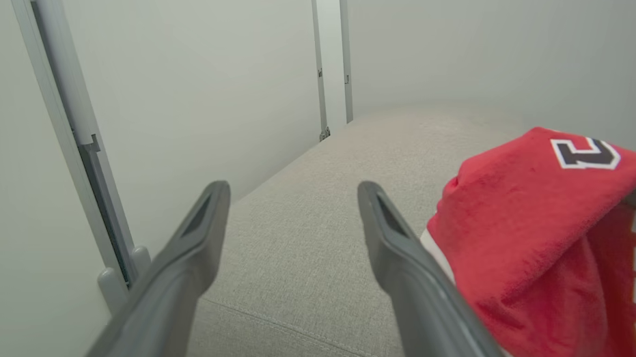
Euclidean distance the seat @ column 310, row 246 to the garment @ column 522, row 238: 0.322 metres.
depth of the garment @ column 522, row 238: 0.152 metres.
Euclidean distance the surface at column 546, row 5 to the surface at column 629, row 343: 1.149 metres.
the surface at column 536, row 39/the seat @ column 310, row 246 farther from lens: The surface at column 536, row 39.
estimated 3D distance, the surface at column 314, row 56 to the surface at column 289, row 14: 0.245 metres.
